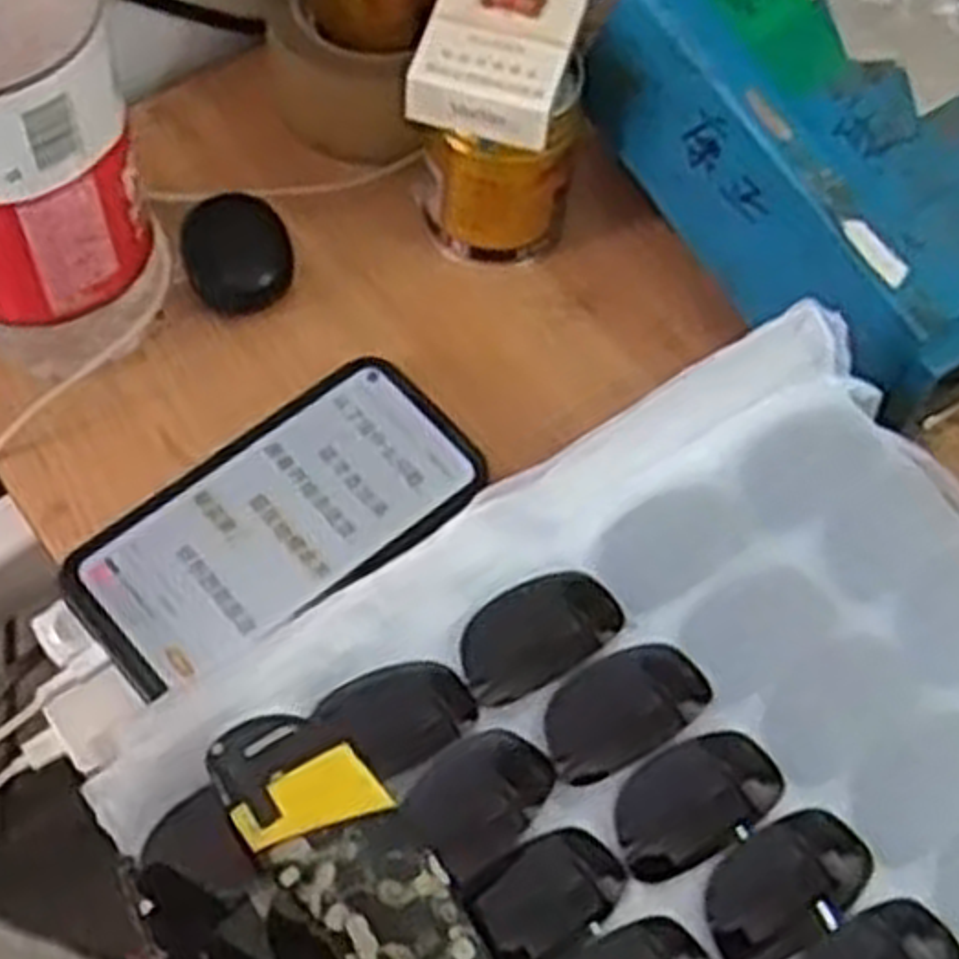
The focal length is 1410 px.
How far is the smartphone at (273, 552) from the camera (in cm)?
56.0
